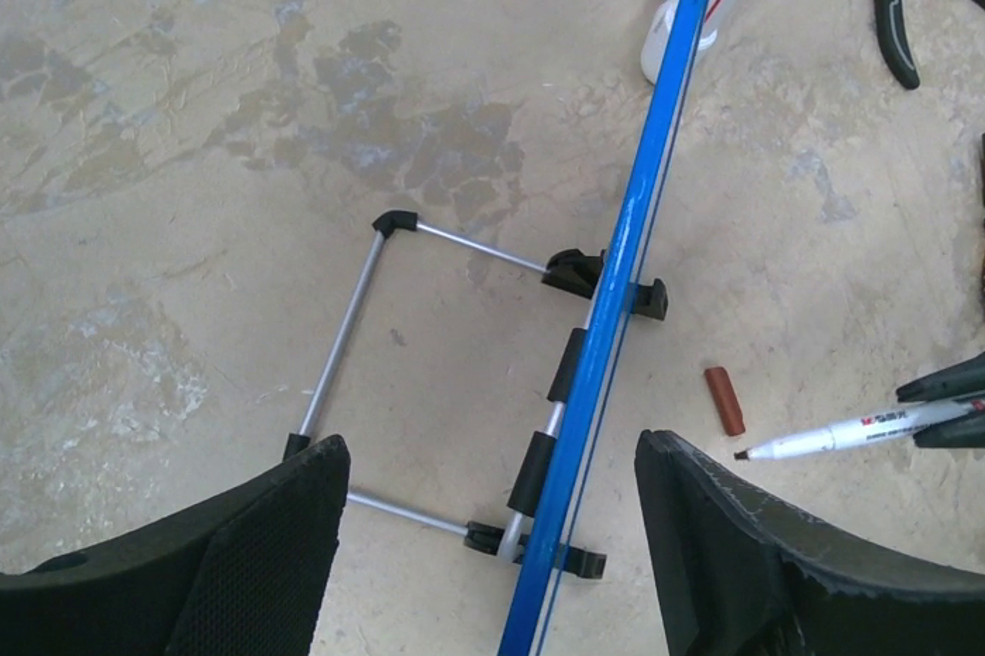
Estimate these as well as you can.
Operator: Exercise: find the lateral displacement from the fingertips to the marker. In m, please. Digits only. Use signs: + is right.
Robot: +0.127
